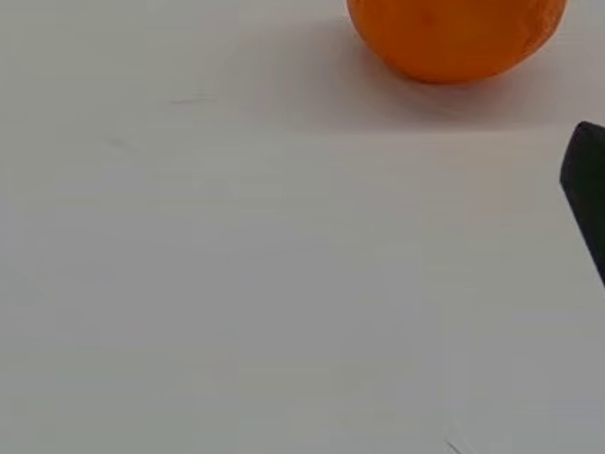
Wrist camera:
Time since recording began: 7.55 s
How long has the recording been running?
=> 7.55 seconds
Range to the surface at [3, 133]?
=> 30.8 cm
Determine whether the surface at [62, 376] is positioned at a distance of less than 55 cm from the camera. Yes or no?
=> yes
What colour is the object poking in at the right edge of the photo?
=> It is black.
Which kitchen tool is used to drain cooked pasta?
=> A colander
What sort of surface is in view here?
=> A plain white or pale grey tabletop
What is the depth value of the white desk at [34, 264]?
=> 26.5 cm
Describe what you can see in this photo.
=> A round orange fruit sits at the top of the view, partly cut off, on a plain pale surface. A dark object, probably part of the gripper, pokes in from the right edge. The rest of the surface is mostly empty, with a few faint marks.
